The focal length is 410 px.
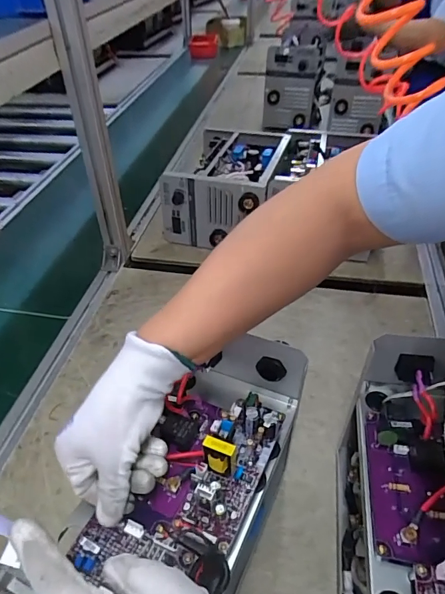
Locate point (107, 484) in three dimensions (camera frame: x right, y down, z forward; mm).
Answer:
(-87, 141, 288)

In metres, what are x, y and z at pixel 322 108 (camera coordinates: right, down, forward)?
(0.328, -0.603, 1.474)

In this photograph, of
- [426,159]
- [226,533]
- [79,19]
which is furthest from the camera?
[79,19]

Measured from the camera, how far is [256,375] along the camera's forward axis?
0.420 meters

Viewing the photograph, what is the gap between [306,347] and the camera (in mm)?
688

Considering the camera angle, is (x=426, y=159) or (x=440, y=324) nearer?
(x=426, y=159)

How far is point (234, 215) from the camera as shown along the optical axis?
851 millimetres

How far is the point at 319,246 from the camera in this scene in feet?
1.030

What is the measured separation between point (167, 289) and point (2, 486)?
17.40 inches

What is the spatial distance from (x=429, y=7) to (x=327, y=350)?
1.135 m

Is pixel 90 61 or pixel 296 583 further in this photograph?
pixel 90 61

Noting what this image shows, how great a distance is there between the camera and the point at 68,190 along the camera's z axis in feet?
3.755

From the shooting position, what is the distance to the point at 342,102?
135.9 centimetres

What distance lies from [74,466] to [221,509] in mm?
121

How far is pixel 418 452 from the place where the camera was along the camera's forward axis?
0.367 m

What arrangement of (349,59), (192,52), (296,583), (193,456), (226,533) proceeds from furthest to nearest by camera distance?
(192,52) > (349,59) > (296,583) > (193,456) > (226,533)

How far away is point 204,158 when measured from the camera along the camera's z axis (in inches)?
36.87

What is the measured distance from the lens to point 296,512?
473 millimetres

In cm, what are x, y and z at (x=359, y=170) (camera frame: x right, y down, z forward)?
(9.4, -8.4, 30.2)

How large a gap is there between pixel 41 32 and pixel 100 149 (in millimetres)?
180

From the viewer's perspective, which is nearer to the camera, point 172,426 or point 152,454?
point 152,454

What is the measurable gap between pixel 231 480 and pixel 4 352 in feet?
1.737

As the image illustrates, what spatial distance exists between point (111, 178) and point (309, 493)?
65.2 centimetres
